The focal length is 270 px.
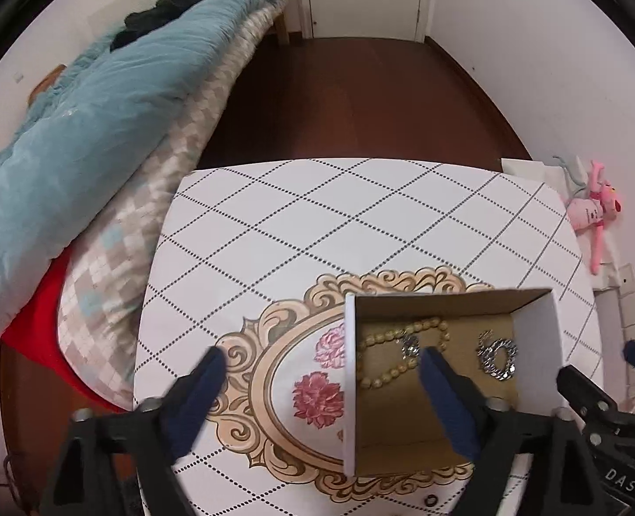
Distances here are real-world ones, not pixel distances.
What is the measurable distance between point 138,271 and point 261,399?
0.230m

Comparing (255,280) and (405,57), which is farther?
(405,57)

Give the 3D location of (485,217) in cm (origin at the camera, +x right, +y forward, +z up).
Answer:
(19.8, 27.1, 5.1)

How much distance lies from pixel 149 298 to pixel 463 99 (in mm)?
1565

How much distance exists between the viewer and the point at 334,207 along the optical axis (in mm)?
285

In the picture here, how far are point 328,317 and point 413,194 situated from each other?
0.169 metres

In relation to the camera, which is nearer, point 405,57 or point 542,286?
point 542,286

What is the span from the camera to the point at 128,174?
29.7 cm

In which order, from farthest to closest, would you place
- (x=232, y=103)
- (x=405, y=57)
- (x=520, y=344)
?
(x=405, y=57), (x=232, y=103), (x=520, y=344)

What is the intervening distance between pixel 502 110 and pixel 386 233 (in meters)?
1.256

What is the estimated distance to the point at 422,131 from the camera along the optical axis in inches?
38.28

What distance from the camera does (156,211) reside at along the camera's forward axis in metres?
0.323

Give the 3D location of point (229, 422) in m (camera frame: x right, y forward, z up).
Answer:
(-0.080, 0.198, -0.146)

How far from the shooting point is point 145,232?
1.009 feet

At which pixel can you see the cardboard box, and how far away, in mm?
(349, 384), 146 mm

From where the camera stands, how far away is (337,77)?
118.9 cm

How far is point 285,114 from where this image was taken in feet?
3.462

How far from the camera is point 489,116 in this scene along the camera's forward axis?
1.025 m
